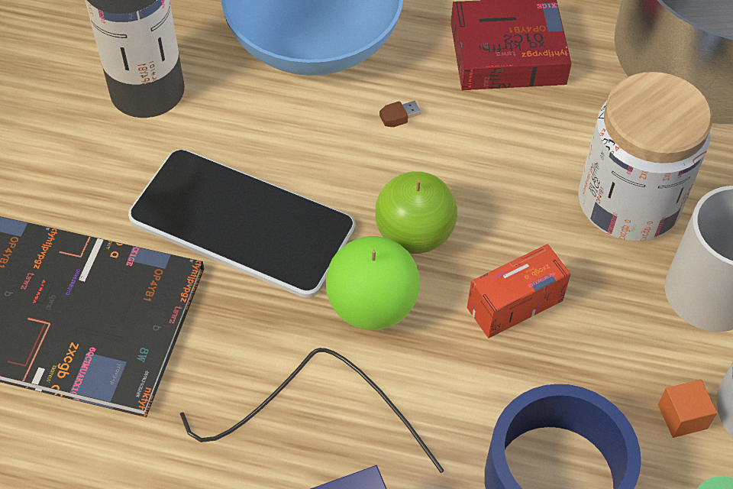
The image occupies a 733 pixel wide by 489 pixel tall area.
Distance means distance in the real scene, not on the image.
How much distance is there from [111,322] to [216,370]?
81 mm

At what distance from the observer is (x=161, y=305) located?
32.36 inches

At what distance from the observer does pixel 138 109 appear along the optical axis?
921mm

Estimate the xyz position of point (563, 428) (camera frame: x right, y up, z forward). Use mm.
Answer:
(131, -123, 785)

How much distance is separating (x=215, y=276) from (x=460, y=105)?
246mm

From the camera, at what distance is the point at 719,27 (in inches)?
38.81

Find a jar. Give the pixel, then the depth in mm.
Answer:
(644, 155), 787 mm

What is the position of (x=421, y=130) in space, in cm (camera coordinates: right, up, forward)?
(4.4, 9.0, 92.6)

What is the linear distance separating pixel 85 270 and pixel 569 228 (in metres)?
0.36

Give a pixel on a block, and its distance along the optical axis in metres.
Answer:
(687, 408), 0.767 metres

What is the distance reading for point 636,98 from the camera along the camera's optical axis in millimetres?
804

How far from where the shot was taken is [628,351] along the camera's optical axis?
32.23 inches

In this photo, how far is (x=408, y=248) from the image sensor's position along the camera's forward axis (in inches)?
32.87

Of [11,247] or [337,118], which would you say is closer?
[11,247]

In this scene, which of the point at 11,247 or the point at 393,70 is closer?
the point at 11,247

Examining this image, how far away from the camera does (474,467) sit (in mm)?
769

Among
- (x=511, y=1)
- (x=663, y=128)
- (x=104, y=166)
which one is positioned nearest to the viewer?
(x=663, y=128)

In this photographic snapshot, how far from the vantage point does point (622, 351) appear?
2.686ft

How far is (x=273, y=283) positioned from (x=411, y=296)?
0.353 ft
